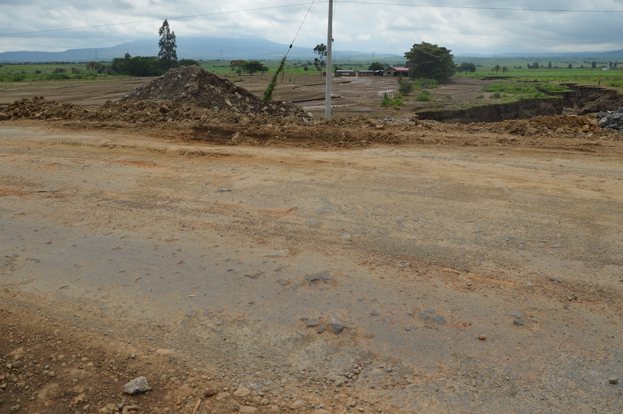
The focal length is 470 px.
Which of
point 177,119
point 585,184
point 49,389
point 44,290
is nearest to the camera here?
point 49,389

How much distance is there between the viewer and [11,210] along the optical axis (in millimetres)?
7066

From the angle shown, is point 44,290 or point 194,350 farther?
point 44,290

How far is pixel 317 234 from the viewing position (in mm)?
6016

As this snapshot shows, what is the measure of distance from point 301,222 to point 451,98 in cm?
3260

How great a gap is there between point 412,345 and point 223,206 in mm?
3955

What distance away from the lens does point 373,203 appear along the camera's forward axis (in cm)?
705

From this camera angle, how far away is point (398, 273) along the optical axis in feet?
16.4

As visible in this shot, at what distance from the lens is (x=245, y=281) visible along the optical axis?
492 cm

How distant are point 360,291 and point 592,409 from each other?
6.94 ft

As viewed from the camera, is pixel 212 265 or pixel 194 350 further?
pixel 212 265

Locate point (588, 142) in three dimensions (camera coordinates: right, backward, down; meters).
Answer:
(6.23, -10.63, -1.45)

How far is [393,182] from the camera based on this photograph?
8.02 m

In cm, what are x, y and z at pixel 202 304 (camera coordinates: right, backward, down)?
(-104, -454, 93)

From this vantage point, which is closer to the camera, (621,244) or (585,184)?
(621,244)

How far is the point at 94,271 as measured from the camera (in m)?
5.22

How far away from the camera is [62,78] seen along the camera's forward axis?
61250 millimetres

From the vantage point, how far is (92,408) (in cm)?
341

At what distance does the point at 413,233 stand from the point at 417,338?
7.01ft

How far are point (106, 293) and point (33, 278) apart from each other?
0.99 metres

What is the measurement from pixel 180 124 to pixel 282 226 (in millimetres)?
7823

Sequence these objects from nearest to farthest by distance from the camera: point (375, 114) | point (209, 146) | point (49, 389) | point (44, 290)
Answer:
point (49, 389), point (44, 290), point (209, 146), point (375, 114)

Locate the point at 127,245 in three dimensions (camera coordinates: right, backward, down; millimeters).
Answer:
(-2252, -5809, 471)
